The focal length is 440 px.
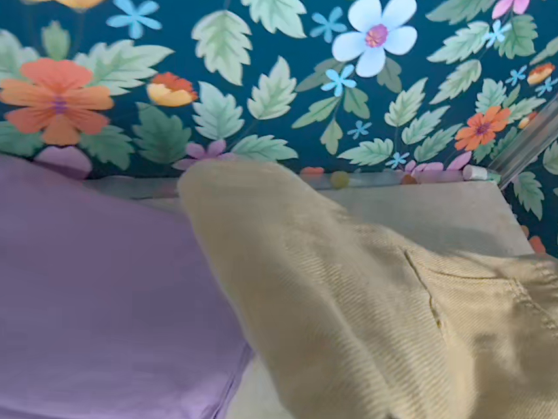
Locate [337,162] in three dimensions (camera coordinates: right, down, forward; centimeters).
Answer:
(7.7, -5.7, 55.5)

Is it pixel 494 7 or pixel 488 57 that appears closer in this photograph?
pixel 494 7

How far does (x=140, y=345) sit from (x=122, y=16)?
0.751ft

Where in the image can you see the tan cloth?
(489, 349)

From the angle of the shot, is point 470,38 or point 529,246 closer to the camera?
point 470,38

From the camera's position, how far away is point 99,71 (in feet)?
1.268

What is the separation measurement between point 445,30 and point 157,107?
284 mm

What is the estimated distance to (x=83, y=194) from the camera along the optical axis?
42.8 cm

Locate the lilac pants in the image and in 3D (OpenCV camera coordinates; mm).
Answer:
(14, 349), at (-170, 88, 353)

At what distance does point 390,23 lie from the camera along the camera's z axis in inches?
15.76

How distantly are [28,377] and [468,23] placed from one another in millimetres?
458

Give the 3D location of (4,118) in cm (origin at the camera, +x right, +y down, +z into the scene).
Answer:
(-20.4, -6.8, 40.4)

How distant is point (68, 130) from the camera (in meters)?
0.428

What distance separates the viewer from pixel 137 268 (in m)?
0.413

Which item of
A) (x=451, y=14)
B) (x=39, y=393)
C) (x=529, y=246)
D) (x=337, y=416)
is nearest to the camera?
(x=337, y=416)

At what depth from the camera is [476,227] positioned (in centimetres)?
57.4

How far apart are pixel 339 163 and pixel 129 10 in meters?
0.288

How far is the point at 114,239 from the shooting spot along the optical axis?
1.374ft

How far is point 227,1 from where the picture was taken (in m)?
0.355
